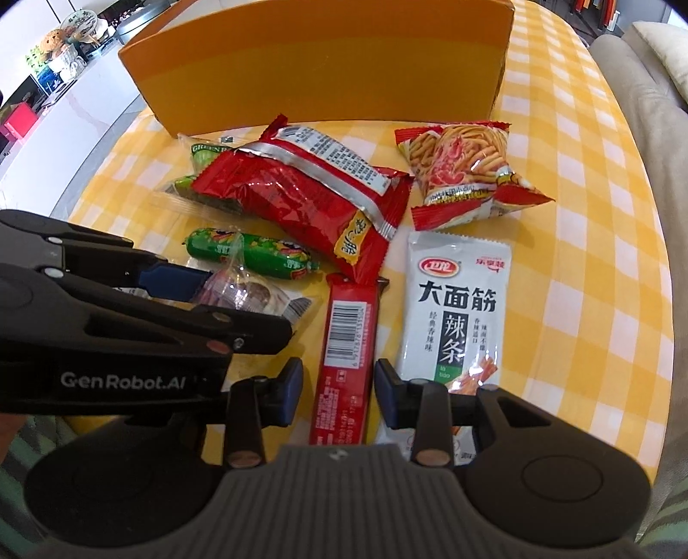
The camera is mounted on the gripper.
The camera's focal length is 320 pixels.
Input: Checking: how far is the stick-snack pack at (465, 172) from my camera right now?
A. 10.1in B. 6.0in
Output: B. 6.0in
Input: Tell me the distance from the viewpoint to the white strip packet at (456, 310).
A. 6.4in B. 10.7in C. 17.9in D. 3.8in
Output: A. 6.4in
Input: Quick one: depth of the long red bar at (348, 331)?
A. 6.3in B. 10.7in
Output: A. 6.3in
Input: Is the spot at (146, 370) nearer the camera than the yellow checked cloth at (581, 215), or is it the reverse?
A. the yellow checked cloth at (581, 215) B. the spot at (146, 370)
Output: B. the spot at (146, 370)
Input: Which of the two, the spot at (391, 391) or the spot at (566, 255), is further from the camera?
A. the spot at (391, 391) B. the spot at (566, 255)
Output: B. the spot at (566, 255)
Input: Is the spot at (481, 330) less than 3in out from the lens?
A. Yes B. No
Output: B. No
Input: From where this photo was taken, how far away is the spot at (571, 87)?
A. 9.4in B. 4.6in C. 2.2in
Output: A. 9.4in
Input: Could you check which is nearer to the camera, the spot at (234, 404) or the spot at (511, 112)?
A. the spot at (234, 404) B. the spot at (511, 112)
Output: A. the spot at (234, 404)
